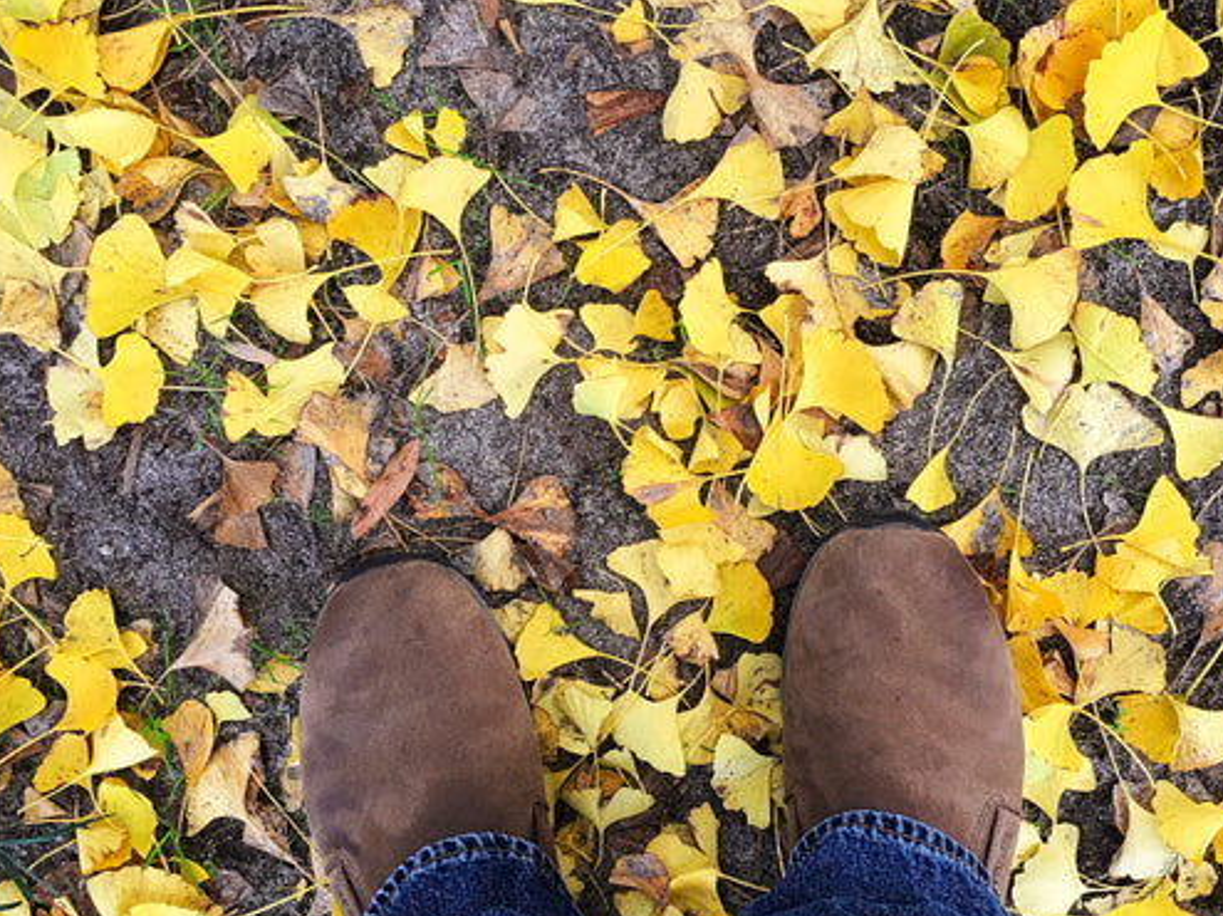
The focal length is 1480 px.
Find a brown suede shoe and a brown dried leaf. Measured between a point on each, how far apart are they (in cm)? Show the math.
Brown suede shoe: pixel (902, 691), depth ~ 68.3 cm
Brown dried leaf: pixel (219, 639), depth ~ 68.9 cm
Offset in the image plane ~ 31.8 cm
Depth offset = 68.9 - 68.3 = 0.6 cm
Straight-line distance = sqrt(offset in the image plane**2 + depth offset**2) = sqrt(31.8**2 + 0.6**2) = 31.8 cm
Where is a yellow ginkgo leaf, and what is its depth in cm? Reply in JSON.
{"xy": [1093, 424], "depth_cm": 67.5}
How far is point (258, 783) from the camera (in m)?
0.704
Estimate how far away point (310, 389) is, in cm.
67.6
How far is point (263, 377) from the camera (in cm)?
68.0
